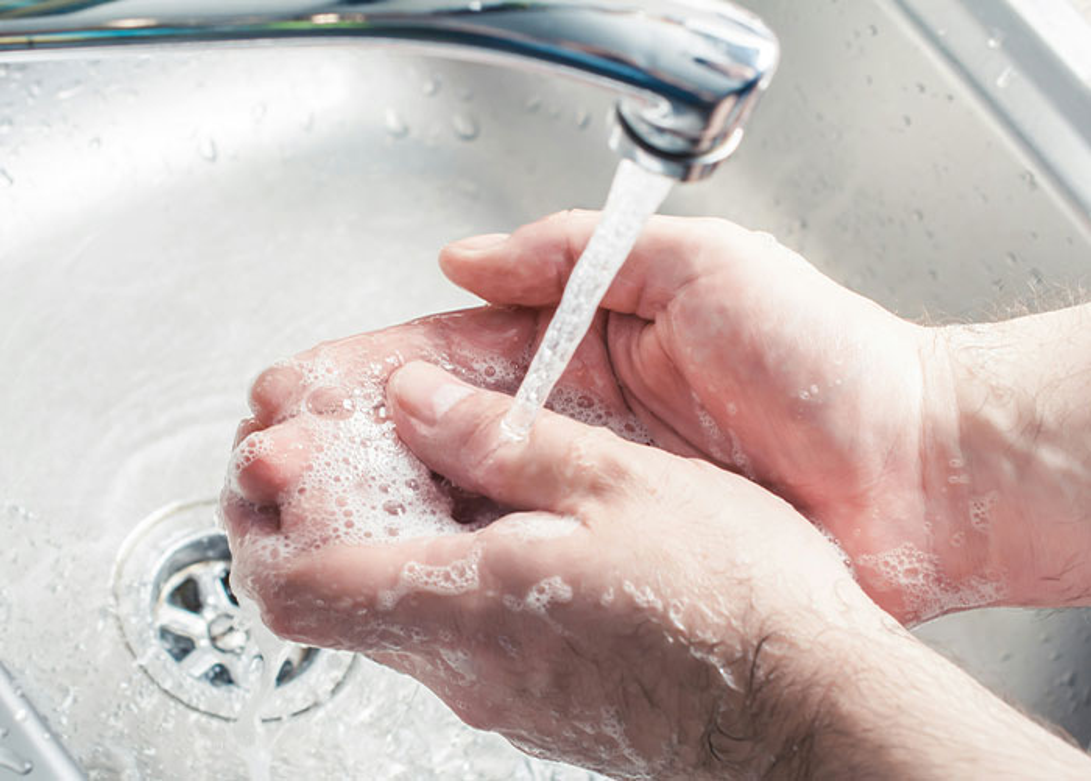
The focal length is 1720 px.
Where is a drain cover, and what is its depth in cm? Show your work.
Pixel: (204, 619)
Opposite edges: (127, 538), (292, 713)
Size in the image = √((292 - 127)² + (713 - 538)²) = 241 px
True size ≈ 7.5 cm
Depth = focal length · true size / size in the image = 1720 · 7.5 / 241 = 53.5 cm
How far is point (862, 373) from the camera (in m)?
0.488
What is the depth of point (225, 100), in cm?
60.4
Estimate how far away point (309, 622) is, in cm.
43.6
